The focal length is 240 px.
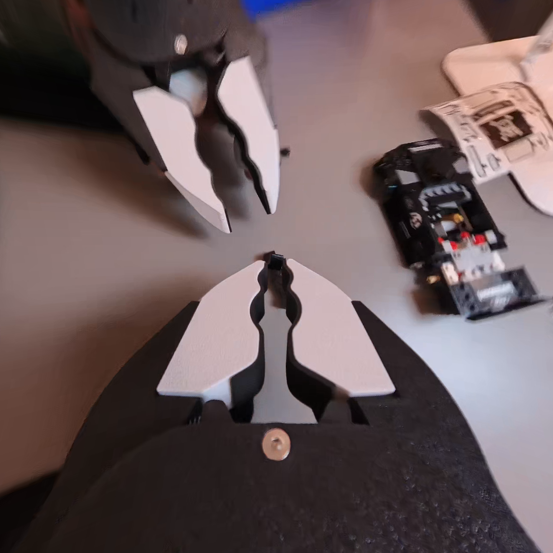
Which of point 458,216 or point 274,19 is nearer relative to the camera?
point 458,216

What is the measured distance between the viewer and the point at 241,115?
151 mm

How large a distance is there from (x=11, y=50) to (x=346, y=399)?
385 mm

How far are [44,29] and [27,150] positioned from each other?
4.05 inches

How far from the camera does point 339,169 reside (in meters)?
0.232

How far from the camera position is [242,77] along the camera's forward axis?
0.145 m

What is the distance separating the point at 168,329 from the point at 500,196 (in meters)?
0.311

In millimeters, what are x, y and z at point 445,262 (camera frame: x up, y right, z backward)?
(11, 133, -186)

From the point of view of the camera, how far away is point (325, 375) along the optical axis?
0.067 m

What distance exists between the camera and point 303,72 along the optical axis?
0.873 ft

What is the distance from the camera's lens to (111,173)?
22.0 cm

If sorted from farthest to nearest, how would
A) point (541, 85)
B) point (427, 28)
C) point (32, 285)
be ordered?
point (427, 28)
point (541, 85)
point (32, 285)

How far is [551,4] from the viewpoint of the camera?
1.043ft

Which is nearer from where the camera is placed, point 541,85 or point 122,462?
point 122,462

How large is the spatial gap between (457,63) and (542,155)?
14.2cm

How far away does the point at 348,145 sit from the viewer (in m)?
0.240

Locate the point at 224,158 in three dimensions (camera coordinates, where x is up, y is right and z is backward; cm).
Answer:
(11.4, -5.1, -23.0)

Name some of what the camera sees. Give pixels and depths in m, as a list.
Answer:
- instruction booklet (495, 129): 0.235 m
- white tray (483, 62): 0.276 m
